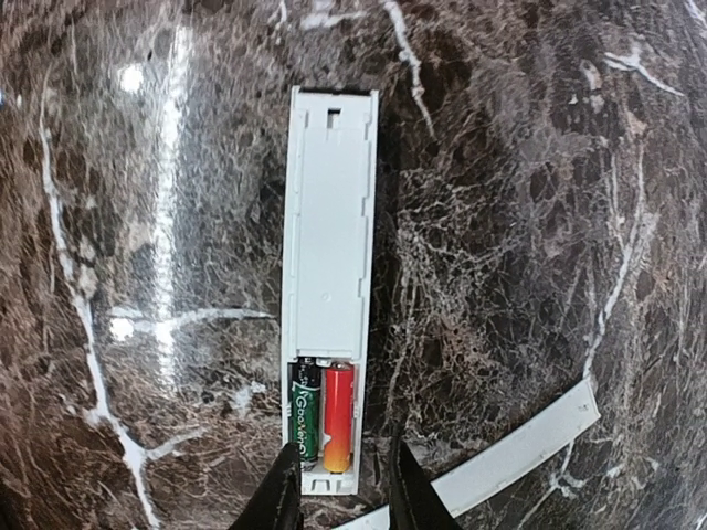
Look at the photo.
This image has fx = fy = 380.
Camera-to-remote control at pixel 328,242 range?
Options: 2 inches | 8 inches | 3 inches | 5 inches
5 inches
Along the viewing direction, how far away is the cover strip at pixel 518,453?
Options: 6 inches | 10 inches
6 inches
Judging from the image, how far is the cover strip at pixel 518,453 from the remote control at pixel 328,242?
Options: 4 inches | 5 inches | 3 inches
5 inches
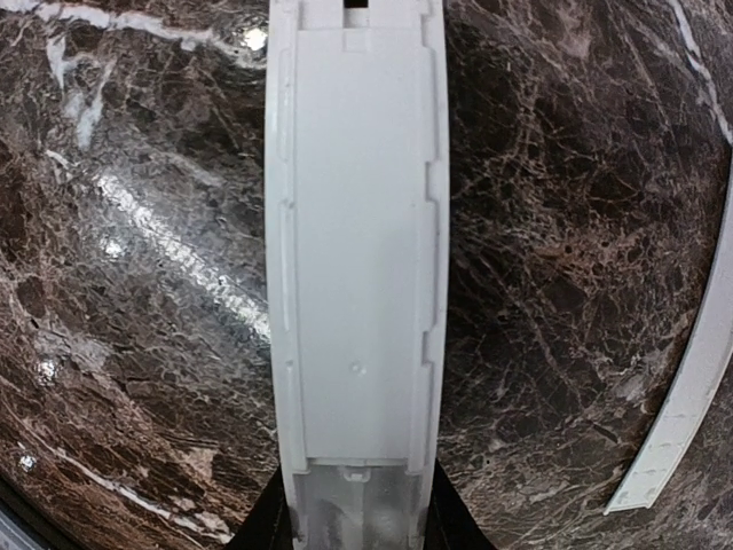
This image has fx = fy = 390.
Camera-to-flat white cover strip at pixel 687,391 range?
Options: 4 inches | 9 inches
4 inches
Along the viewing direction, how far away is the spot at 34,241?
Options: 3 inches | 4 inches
4 inches
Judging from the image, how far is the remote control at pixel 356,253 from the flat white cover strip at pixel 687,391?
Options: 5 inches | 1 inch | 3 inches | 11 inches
5 inches
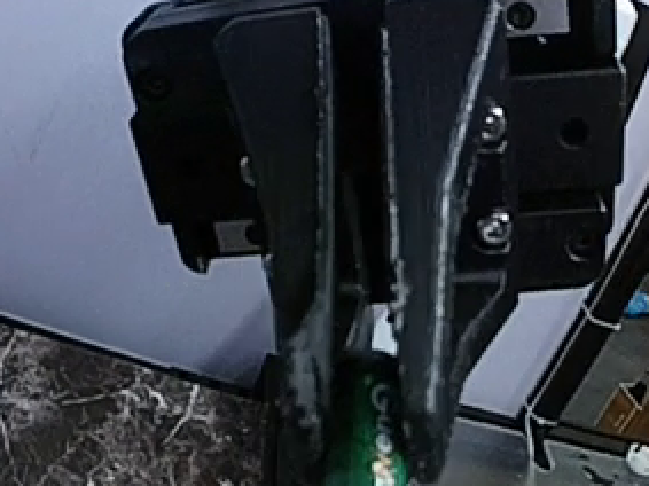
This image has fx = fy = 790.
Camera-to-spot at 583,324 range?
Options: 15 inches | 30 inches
30 inches
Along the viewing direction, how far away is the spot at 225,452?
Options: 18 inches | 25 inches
25 inches
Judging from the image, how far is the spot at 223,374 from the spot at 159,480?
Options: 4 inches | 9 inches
9 inches
